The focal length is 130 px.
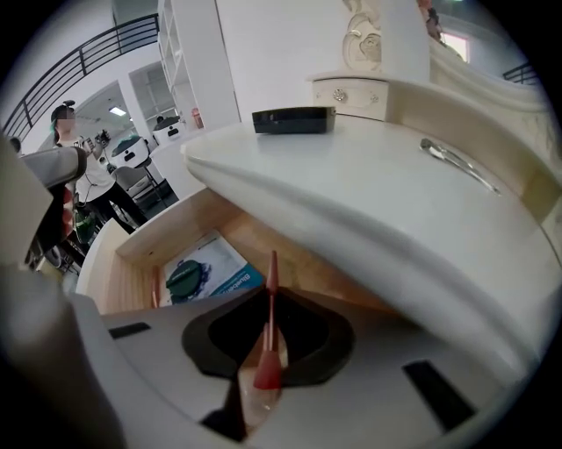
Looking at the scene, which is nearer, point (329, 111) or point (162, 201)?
point (329, 111)

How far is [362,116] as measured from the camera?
7.46 inches

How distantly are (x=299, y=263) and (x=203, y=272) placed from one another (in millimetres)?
133

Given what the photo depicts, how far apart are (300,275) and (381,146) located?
150 mm

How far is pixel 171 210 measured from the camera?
0.540 ft

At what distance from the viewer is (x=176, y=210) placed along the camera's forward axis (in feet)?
0.557

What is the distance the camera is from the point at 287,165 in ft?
0.187

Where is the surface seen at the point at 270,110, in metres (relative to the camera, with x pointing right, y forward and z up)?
(-0.004, 0.085, 0.089)

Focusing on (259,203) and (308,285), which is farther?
(308,285)

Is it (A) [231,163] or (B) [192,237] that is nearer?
(A) [231,163]

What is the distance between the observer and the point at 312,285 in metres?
0.145

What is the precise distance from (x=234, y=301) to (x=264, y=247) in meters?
0.113

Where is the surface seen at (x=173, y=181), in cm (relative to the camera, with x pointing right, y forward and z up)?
(-64.1, 69.1, 26.7)

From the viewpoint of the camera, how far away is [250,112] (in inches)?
24.62

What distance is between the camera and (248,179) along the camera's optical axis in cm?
6.2

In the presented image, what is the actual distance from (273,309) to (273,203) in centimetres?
8.8

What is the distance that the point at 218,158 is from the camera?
85 mm

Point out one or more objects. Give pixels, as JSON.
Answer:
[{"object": "slim red stick", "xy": [268, 368]}]
